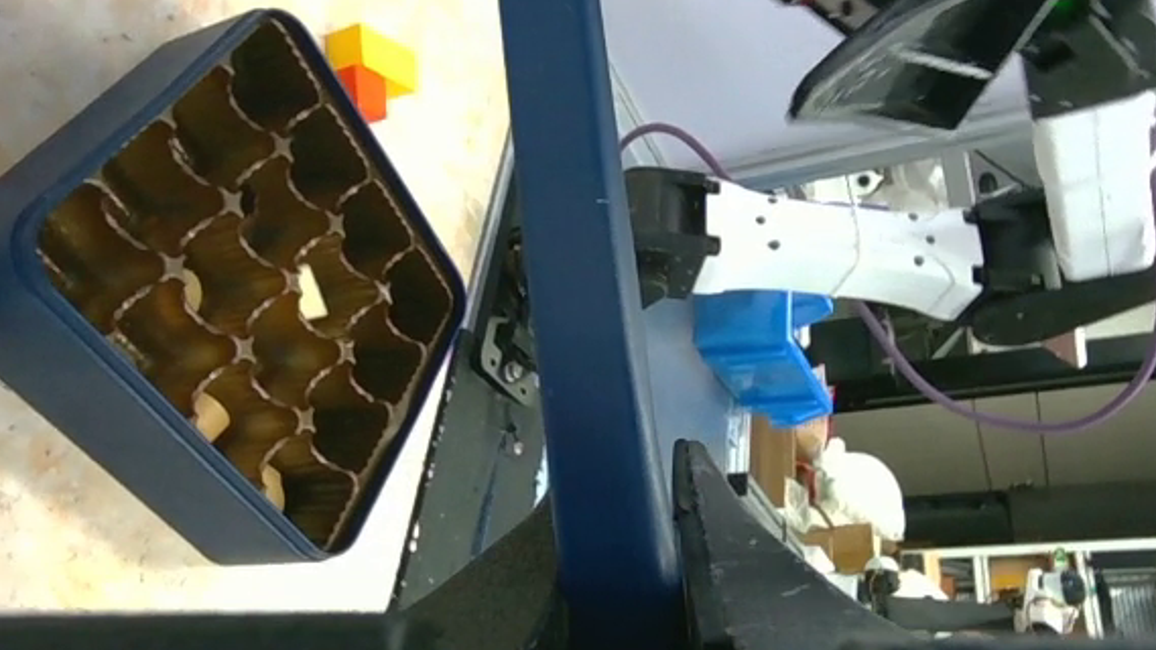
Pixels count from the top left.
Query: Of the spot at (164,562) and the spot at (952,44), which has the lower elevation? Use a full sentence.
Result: The one that's lower is the spot at (164,562).
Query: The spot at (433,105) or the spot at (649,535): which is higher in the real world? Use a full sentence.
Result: Of the spot at (433,105) and the spot at (649,535), the spot at (649,535) is higher.
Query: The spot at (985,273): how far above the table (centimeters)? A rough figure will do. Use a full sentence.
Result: The spot at (985,273) is 32 centimeters above the table.
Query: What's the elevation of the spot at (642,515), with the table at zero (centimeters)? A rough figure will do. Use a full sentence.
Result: Measured up from the table, the spot at (642,515) is at 29 centimeters.
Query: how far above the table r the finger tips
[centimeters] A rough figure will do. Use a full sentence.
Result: The tool tip's height over the table is 27 centimeters.
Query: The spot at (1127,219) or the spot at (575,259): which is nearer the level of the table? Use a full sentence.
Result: The one that's lower is the spot at (575,259).
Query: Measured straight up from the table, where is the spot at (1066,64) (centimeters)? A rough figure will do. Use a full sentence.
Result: The spot at (1066,64) is 37 centimeters above the table.
